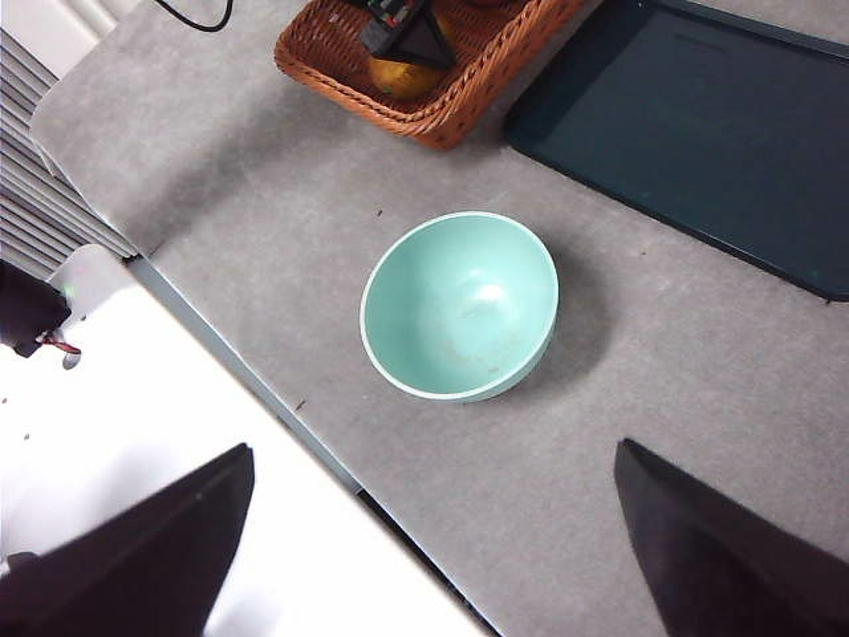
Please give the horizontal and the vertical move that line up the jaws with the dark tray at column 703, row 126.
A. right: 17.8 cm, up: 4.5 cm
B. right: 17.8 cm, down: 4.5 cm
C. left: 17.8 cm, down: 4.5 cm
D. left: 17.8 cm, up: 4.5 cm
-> A. right: 17.8 cm, up: 4.5 cm
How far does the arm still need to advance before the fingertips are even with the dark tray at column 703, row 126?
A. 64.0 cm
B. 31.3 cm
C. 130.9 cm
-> B. 31.3 cm
